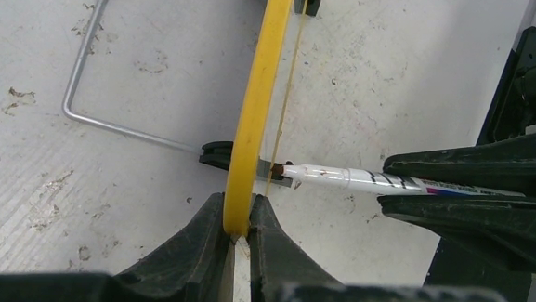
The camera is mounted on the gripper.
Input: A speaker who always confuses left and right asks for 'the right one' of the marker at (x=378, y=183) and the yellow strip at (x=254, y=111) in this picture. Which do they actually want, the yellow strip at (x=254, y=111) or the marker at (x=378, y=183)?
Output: The yellow strip
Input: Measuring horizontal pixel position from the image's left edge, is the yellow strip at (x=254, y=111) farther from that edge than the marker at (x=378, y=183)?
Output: No
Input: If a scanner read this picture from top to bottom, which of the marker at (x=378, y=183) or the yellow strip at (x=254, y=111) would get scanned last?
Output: The marker
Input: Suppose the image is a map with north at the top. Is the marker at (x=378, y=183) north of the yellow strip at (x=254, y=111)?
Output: No
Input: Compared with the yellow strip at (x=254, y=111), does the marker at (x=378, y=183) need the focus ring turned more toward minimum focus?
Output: No
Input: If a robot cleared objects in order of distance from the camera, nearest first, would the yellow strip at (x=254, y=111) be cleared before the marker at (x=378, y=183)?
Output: Yes
